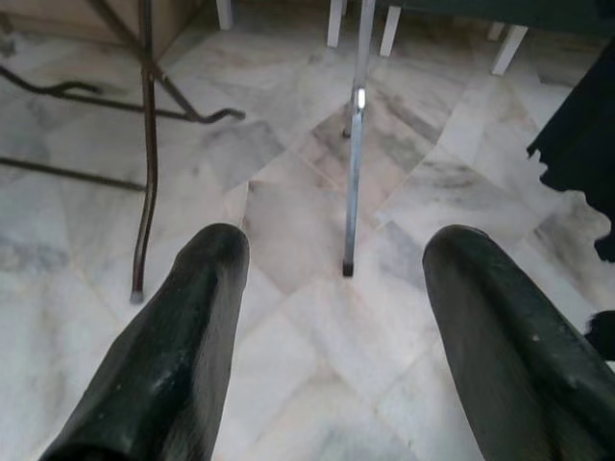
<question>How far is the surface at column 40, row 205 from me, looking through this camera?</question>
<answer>88.4 centimeters</answer>
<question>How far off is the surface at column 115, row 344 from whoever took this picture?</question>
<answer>6.2 centimeters</answer>
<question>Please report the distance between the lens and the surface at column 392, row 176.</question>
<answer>99.7 centimeters</answer>
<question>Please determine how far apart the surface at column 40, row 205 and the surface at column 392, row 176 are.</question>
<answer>84.8 centimeters</answer>
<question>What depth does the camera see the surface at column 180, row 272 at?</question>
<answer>7.5 centimeters</answer>
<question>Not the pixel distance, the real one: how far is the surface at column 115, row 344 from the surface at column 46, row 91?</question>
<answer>117.7 centimeters</answer>
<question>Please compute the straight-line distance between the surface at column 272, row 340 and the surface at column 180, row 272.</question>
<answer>69.7 centimeters</answer>
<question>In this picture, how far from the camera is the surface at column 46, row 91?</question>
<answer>97.6 centimeters</answer>
